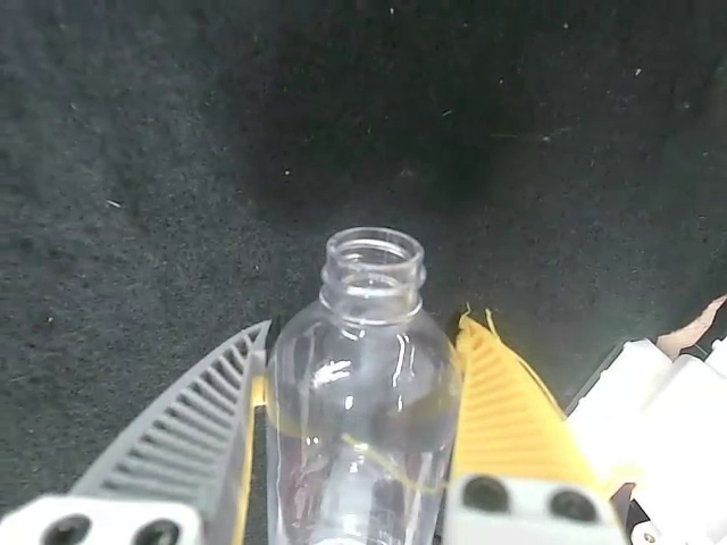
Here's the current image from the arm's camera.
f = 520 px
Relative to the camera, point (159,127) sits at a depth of 13.0 centimetres.
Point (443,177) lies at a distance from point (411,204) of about 1.2 centimetres.
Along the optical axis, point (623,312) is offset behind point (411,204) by 3.9 centimetres.
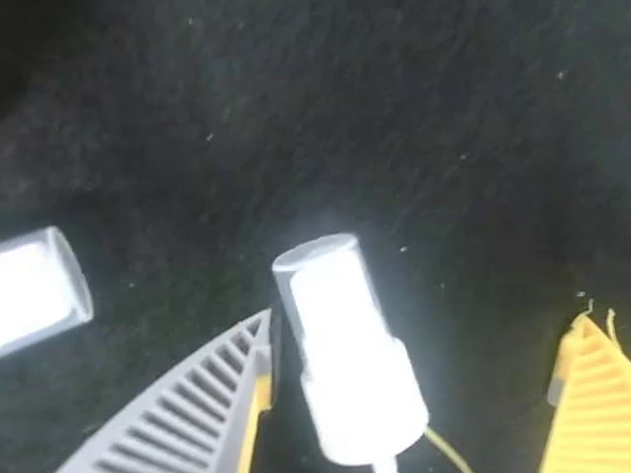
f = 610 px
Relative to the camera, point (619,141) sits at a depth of 15.2 centimetres.
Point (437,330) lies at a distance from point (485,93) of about 5.8 centimetres.
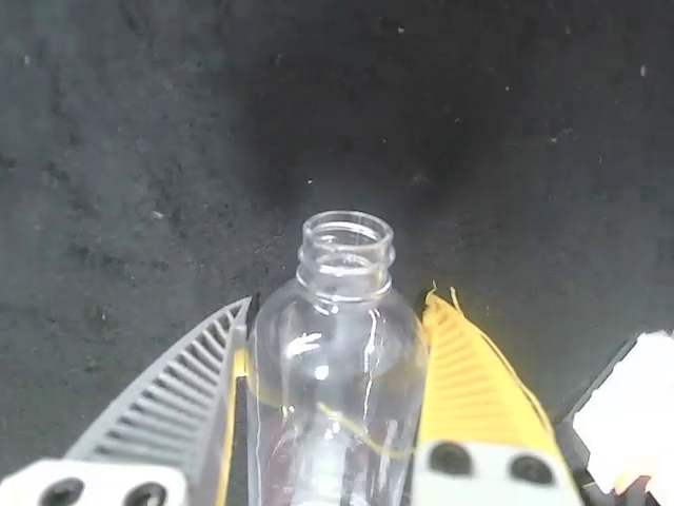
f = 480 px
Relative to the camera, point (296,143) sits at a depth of 13.9 centimetres.
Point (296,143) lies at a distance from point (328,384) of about 6.9 centimetres.
